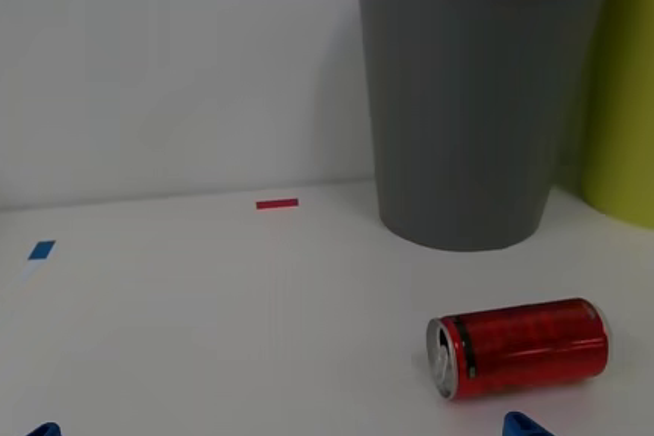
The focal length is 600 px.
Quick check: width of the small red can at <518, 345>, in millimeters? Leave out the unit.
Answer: 52
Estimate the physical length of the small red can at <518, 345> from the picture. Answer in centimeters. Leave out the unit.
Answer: 10.9
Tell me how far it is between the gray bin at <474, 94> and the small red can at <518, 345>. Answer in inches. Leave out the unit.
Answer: 7.8
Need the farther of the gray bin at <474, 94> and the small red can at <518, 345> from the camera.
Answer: gray bin
